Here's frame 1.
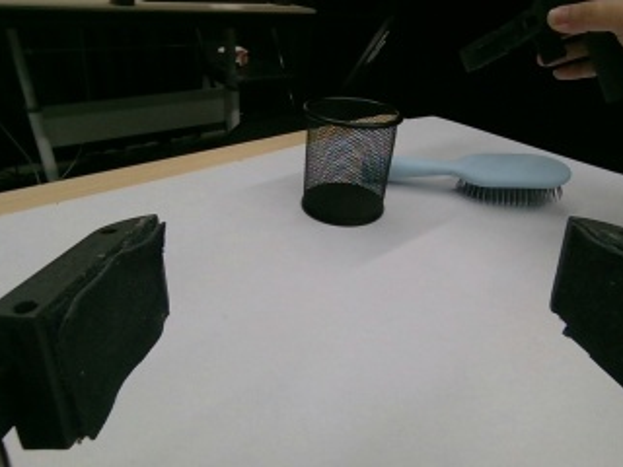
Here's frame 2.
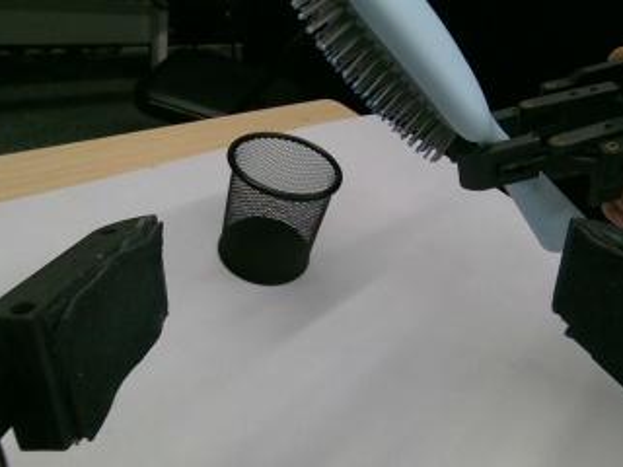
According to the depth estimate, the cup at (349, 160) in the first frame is 36.2 centimetres from the camera.
